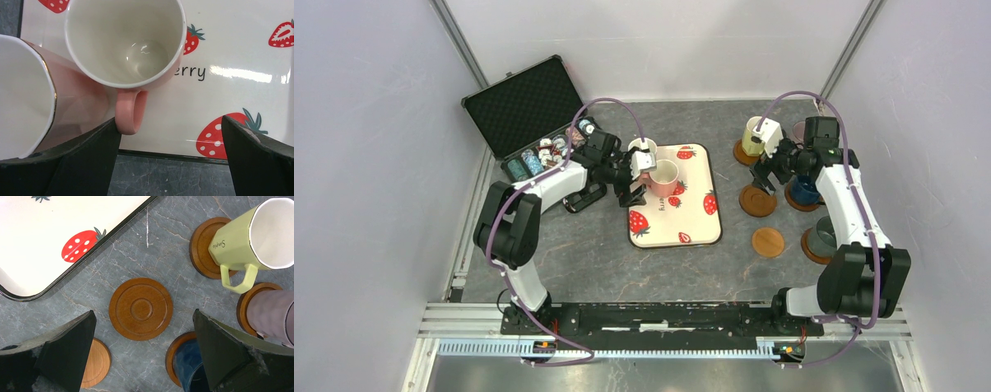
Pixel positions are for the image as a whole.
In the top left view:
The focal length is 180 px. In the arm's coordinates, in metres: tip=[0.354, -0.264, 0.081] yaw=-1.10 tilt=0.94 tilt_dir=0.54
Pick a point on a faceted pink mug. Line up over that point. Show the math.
Faceted pink mug: pixel (22, 94)
Going straight down, the gripper lands at: (176, 116)
Gap right in the picture ≈ -0.127 m
Gap up in the picture ≈ 0.022 m
Picture right, in the arm's axes = (cos(yaw), sin(yaw)) = (cos(-1.10), sin(-1.10)) = (0.454, -0.891)
Picture up, in the arm's axes = (-sin(yaw), cos(yaw)) = (0.891, 0.454)
Move = gap right × picture right + gap up × picture up = -0.127 × (0.454, -0.891) + 0.022 × (0.891, 0.454) = (-0.038, 0.123) m
New position = tip + move = (0.354, -0.264) + (-0.038, 0.123) = (0.316, -0.141) m
Distance to move = √((-0.038)² + 0.123²) = 0.129 m
Lined up before moving (within 0.02 m)? 0.129 ≥ 0.02, so no
